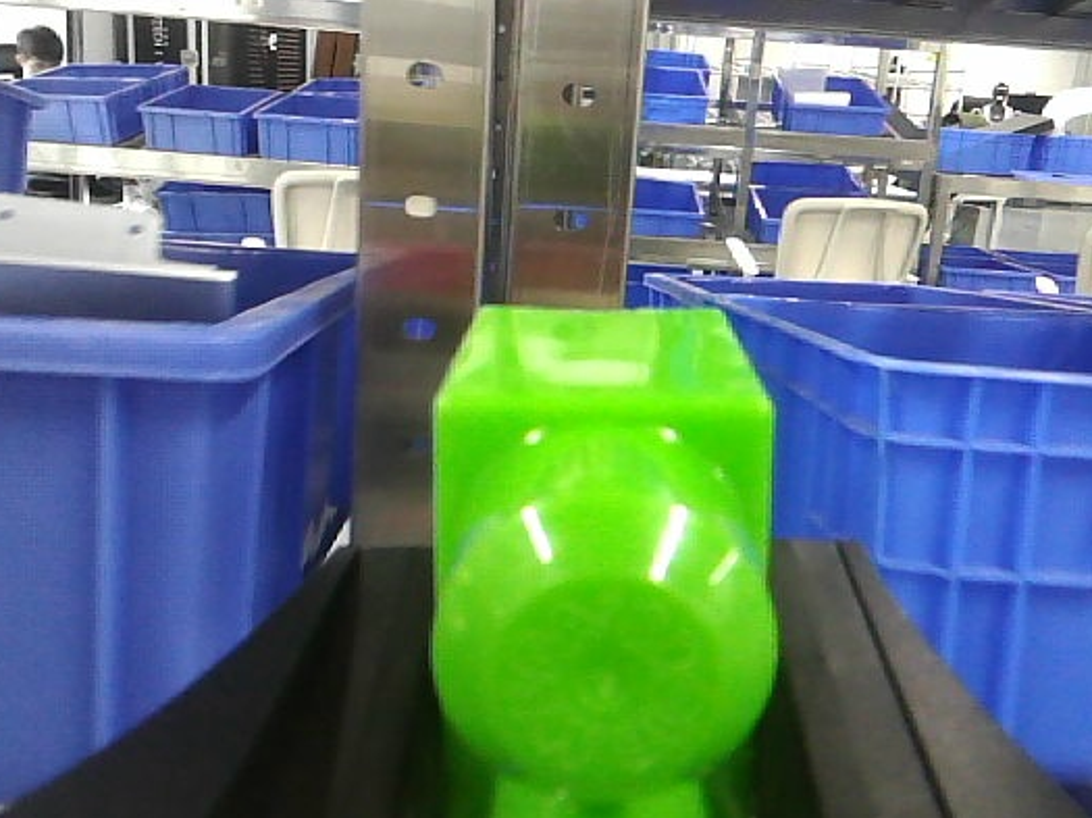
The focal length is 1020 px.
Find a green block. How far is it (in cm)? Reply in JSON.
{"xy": [604, 467], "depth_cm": 8.5}
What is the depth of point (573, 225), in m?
0.415
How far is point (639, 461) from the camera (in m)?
0.087
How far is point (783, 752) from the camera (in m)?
0.086
